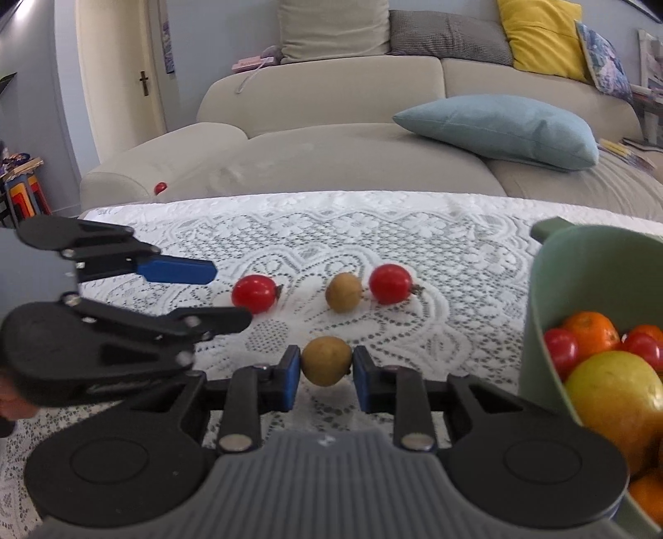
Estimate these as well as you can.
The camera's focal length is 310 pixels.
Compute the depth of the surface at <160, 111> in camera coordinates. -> 226 centimetres
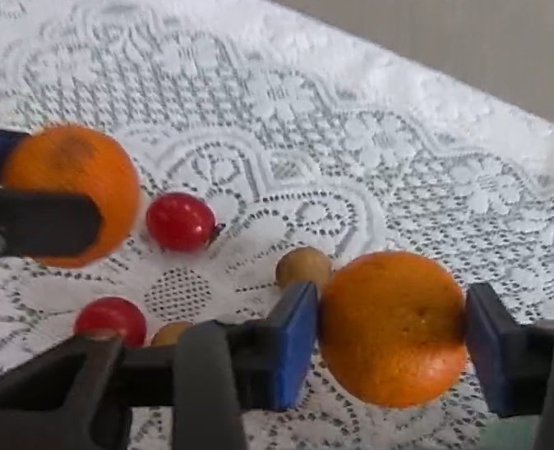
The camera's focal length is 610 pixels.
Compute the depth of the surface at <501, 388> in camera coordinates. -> 10 centimetres
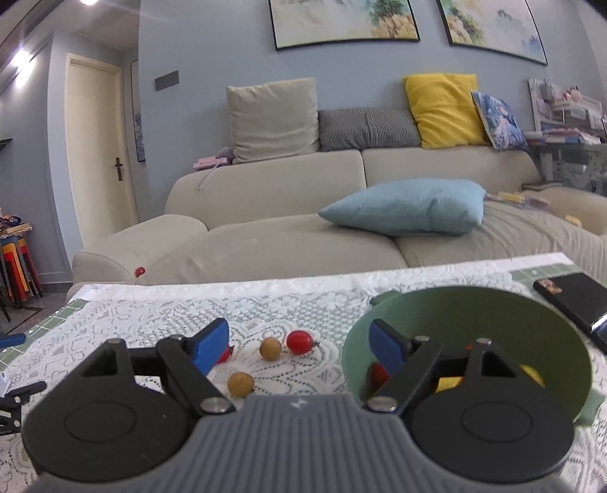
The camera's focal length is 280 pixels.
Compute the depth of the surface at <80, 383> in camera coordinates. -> 5 centimetres
